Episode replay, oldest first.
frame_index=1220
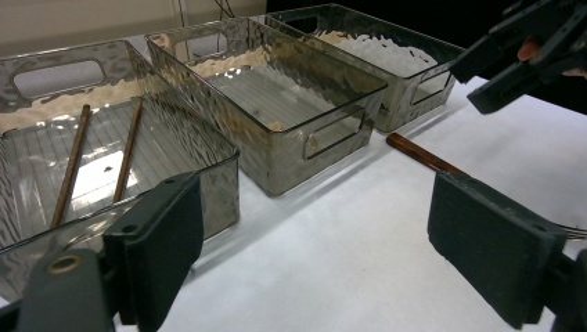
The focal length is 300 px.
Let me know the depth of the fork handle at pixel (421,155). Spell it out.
Thirty-three centimetres

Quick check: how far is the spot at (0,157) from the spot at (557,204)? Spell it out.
Fifty-six centimetres

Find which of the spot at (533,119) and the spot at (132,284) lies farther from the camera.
The spot at (533,119)

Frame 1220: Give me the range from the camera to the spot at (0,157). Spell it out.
Twenty-nine centimetres

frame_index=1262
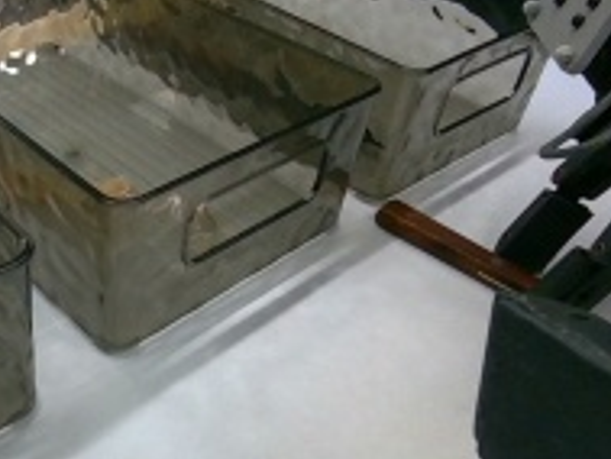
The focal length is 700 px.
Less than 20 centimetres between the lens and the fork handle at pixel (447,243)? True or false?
False

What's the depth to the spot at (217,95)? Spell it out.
Forty centimetres

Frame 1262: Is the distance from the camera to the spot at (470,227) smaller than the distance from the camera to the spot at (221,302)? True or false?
False

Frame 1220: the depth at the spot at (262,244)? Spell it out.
Twenty-five centimetres

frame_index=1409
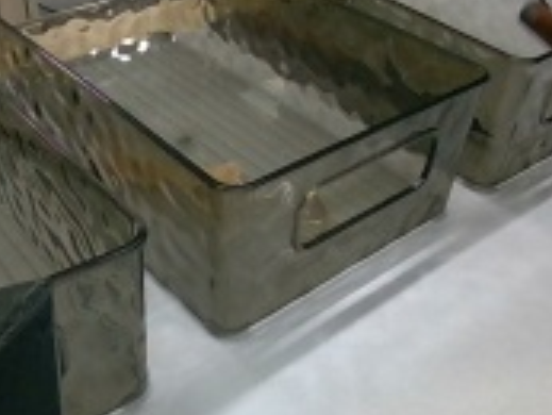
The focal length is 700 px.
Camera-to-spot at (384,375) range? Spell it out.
Twenty-seven centimetres

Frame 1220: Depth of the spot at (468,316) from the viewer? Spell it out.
Twenty-one centimetres

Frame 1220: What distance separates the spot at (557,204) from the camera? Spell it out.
Thirty centimetres

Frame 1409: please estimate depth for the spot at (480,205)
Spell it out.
Thirty-seven centimetres

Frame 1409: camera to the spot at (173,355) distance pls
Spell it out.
Twenty-seven centimetres

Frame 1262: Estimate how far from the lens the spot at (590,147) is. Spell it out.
Thirty-two centimetres

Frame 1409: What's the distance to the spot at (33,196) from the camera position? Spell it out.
Twenty-nine centimetres

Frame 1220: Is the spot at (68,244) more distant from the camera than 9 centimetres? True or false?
True

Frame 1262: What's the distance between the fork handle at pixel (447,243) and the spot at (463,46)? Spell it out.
Eighteen centimetres

